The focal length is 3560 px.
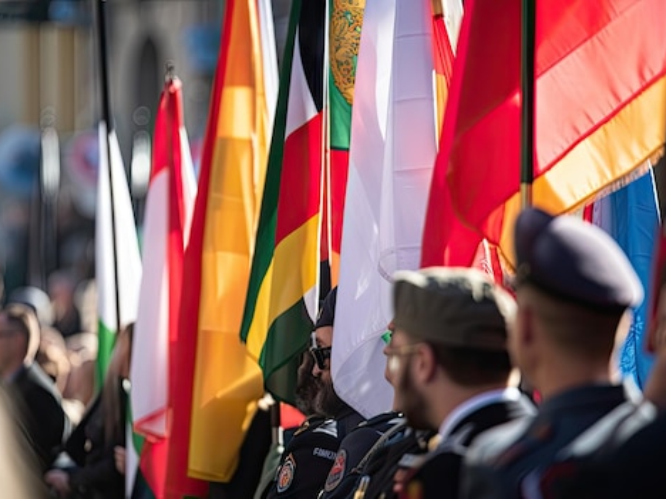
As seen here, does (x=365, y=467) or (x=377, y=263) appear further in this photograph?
(x=377, y=263)

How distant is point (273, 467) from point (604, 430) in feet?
24.0

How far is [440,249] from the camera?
10.7m

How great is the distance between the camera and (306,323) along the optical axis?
44.6ft

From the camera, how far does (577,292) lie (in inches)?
262

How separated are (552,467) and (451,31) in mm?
7083

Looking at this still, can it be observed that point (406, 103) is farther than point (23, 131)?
No

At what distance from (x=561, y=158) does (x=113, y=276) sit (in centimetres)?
840

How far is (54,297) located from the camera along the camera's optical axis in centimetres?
3978

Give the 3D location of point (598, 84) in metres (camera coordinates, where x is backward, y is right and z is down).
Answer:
(-10.45, 0.78, -0.48)

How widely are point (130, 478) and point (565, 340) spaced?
9.81 m

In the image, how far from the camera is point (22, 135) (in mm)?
64183

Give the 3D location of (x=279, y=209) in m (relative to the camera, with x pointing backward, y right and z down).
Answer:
(-14.19, -0.21, -0.16)

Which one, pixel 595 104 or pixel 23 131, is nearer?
pixel 595 104

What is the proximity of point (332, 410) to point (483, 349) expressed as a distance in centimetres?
470

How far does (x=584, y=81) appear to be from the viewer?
1049cm

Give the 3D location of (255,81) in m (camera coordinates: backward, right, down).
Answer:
(-16.05, -0.35, -0.76)

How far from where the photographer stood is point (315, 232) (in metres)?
14.0

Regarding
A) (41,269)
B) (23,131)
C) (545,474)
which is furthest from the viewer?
(23,131)

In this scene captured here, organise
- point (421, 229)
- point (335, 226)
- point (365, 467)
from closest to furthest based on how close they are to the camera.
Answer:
point (365, 467), point (421, 229), point (335, 226)

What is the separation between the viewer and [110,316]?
19.4m

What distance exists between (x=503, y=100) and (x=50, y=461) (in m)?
8.46

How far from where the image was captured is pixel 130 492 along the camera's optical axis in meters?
16.4
